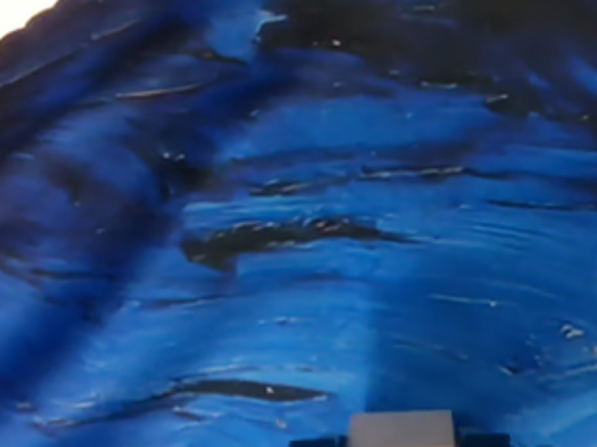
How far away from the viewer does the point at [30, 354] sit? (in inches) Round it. 11 inches.
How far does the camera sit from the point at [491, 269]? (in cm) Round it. 27 centimetres.
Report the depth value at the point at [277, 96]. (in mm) 268 millimetres.
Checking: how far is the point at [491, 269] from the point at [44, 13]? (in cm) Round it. 14 centimetres.
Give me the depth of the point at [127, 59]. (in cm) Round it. 26 centimetres.
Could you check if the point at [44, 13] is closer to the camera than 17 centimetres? No.
